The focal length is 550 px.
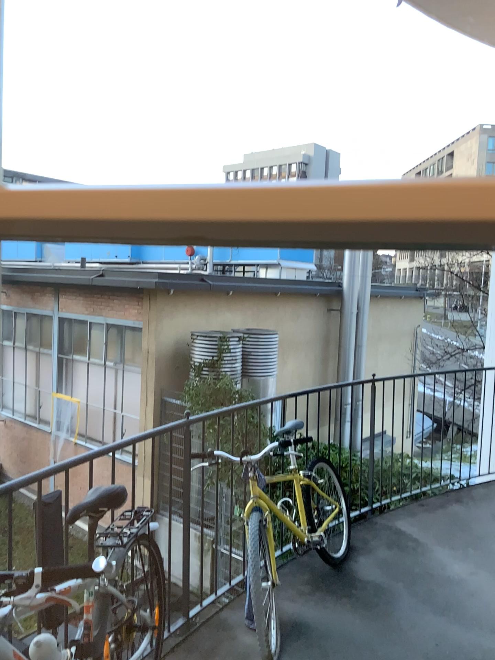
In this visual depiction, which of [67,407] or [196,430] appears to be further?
[196,430]

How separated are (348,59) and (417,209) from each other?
10.1 feet

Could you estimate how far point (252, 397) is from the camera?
1875 millimetres

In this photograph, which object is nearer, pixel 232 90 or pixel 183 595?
pixel 183 595

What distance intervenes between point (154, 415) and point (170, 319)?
0.74 ft

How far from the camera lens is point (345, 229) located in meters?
0.28

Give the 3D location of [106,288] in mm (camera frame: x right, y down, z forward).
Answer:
(-261, -63, 1017)

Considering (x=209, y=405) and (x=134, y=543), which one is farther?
(x=209, y=405)

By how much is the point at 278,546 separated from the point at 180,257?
80cm

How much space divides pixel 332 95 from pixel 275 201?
277 centimetres

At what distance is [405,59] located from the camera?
4254 mm

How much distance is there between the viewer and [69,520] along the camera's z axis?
0.92 meters

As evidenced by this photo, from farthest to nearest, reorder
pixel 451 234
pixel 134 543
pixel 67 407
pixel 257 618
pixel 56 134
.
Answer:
pixel 257 618
pixel 134 543
pixel 67 407
pixel 56 134
pixel 451 234

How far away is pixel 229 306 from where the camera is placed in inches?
62.4

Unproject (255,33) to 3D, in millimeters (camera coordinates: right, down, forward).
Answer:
(28, -910, 1727)

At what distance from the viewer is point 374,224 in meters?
0.27

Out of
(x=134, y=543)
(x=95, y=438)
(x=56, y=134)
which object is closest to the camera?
(x=56, y=134)

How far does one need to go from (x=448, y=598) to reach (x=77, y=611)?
24.6 inches

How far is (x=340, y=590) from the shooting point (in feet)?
2.63

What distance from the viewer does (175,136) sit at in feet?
4.16

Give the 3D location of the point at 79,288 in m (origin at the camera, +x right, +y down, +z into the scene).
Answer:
(-0.28, -0.06, 0.93)

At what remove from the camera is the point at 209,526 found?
1.64 m

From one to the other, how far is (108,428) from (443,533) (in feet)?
2.01
